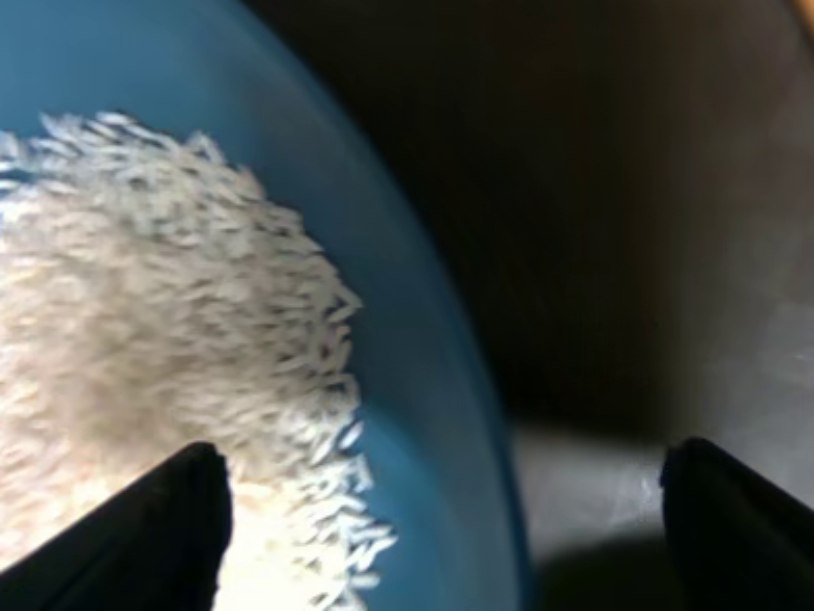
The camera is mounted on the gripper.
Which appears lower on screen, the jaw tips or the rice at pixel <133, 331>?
the jaw tips
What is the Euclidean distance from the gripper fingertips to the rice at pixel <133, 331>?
71 mm
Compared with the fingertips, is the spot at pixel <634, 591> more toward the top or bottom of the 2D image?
bottom
